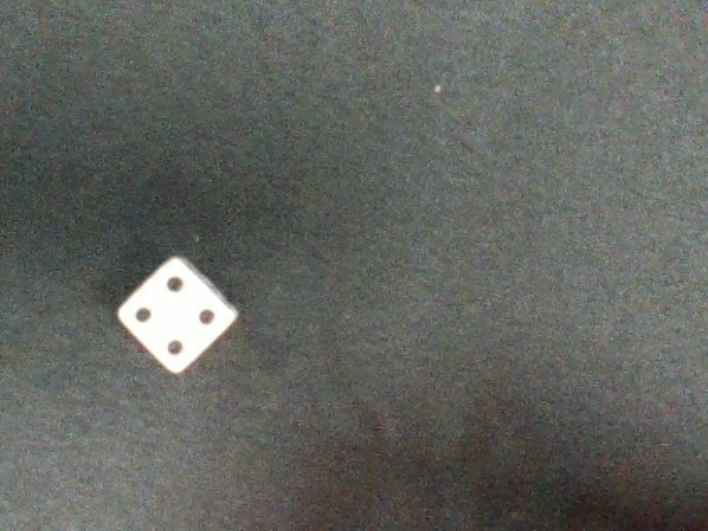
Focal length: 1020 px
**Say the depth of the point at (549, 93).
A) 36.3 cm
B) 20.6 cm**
B

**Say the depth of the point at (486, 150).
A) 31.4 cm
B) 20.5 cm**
B

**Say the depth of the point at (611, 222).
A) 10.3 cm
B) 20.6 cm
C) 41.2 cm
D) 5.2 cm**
B

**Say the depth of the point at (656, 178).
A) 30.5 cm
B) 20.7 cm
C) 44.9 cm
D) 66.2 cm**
B

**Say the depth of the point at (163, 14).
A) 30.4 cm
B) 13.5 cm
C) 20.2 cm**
C

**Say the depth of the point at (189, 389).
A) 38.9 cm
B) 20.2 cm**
B

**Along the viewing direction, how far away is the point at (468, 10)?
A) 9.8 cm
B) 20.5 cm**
B

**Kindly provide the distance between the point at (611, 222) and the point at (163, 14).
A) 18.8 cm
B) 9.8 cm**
B

